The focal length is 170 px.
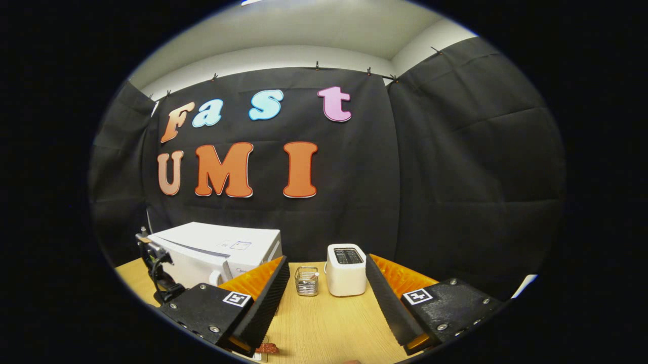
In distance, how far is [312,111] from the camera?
0.773m

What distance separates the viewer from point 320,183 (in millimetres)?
764

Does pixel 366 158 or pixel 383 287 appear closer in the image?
pixel 383 287

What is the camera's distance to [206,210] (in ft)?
2.227

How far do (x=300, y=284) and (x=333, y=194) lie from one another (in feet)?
1.568

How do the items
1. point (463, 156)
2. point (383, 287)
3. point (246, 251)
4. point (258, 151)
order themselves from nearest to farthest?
point (383, 287)
point (246, 251)
point (463, 156)
point (258, 151)

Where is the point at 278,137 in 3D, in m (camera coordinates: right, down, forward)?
(-0.234, -0.270, 0.740)

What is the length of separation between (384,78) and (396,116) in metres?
0.430

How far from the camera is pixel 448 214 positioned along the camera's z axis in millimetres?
548

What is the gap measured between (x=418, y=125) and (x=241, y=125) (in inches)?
37.29

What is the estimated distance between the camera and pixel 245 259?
281 millimetres

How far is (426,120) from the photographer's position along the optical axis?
0.666 metres

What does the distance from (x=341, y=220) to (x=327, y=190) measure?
0.595ft

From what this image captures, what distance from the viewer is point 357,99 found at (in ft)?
2.728

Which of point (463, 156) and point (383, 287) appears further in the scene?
point (463, 156)

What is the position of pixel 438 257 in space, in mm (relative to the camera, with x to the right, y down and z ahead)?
(518, 373, 539)

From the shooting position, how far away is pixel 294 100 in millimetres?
760

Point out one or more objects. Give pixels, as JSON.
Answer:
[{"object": "counter", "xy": [328, 329]}]
